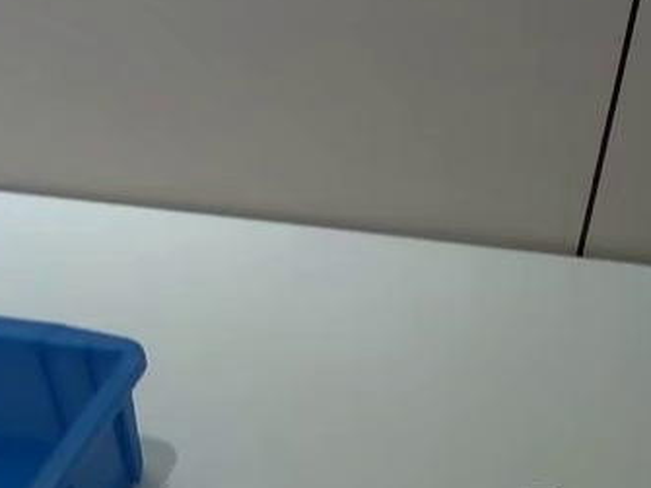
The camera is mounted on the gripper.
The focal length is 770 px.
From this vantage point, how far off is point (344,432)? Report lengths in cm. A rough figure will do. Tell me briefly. Point (344,432) sits about 40 cm away.
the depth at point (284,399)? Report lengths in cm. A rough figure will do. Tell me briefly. Looks like 43 cm.
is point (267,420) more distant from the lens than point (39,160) nope
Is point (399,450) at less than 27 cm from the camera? nope
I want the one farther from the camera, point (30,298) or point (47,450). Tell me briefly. Point (30,298) is further.
